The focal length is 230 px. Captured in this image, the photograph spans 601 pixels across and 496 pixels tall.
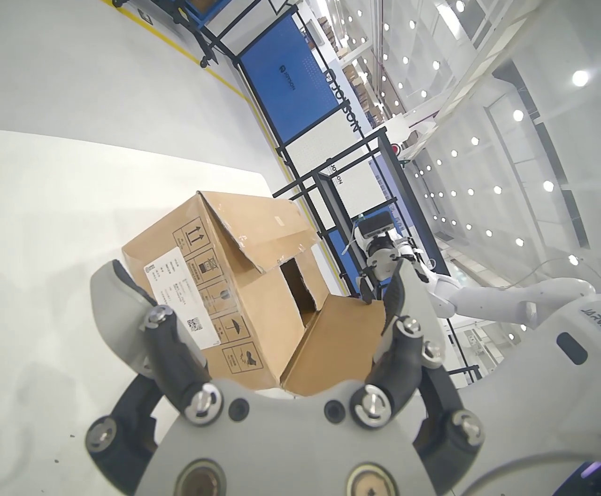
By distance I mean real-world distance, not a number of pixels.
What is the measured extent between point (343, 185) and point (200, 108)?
77.64 inches

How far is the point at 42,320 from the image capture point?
0.212 metres

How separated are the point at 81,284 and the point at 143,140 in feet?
4.609

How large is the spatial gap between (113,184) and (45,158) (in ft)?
0.287

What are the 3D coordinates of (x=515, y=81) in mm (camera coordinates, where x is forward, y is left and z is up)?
(3241, -3742, 2798)

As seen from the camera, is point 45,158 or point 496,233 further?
point 496,233

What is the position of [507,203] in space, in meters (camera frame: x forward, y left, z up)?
(4.388, -4.573, 1.014)

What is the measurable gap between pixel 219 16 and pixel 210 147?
2.124 metres

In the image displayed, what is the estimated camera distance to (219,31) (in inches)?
106.58

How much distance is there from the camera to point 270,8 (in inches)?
104.57

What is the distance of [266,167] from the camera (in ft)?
8.954

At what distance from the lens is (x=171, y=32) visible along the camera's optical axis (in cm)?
211.8

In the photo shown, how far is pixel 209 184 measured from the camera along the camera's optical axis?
0.559 metres

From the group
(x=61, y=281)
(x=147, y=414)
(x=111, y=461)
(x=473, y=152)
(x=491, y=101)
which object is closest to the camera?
(x=111, y=461)

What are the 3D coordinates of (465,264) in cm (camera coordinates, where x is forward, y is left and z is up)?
(523.9, -427.3, -29.0)

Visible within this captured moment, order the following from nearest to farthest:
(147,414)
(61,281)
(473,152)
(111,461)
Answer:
(111,461)
(147,414)
(61,281)
(473,152)

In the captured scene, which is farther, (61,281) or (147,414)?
(61,281)

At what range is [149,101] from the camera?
58.10 inches

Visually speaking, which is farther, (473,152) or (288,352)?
(473,152)

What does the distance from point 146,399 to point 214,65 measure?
358.8 cm

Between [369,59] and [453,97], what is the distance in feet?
7.244

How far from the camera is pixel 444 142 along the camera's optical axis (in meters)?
5.373

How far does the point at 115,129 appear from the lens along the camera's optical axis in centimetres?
116.4
